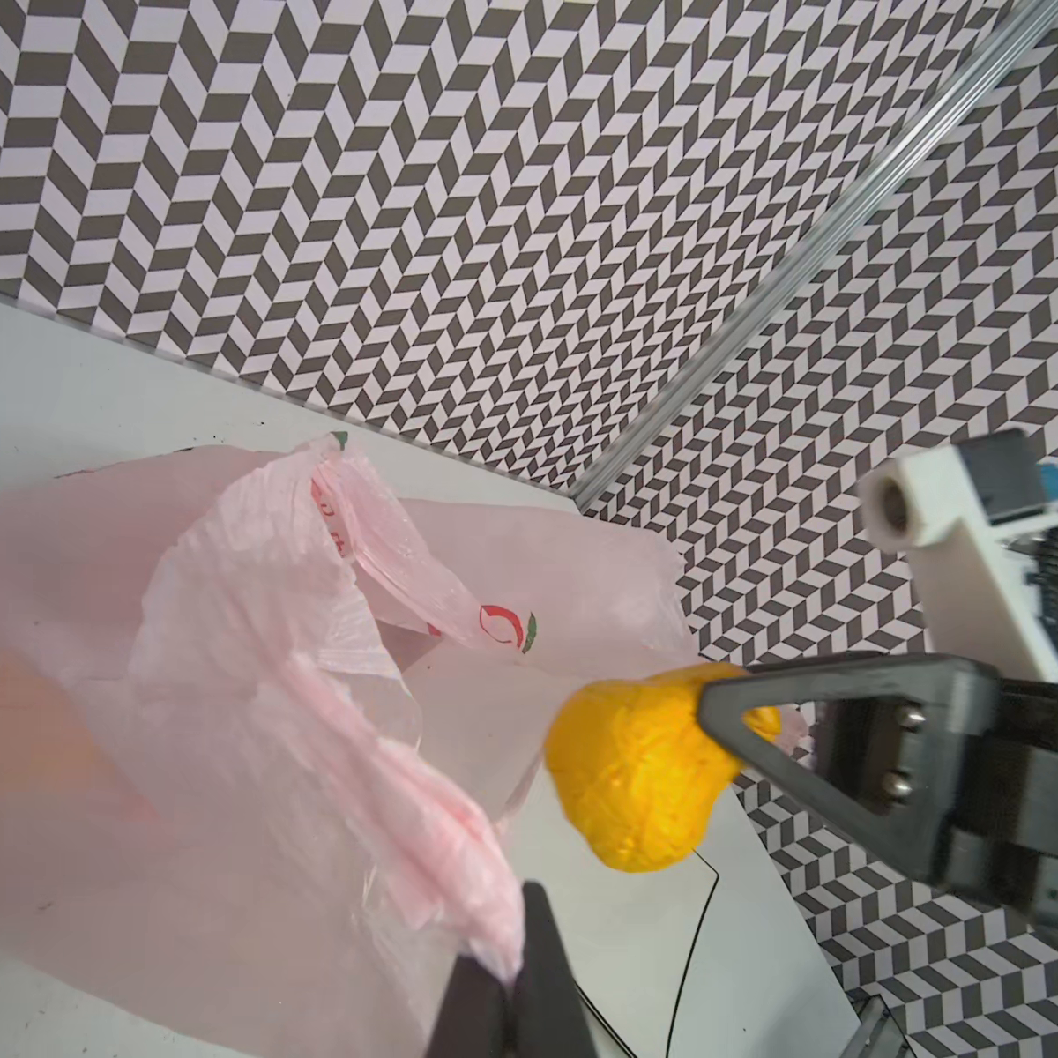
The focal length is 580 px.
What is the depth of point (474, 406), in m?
0.754
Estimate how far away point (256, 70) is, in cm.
42.3
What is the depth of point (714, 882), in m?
0.595
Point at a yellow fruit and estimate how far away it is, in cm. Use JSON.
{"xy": [637, 769], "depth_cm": 19.1}
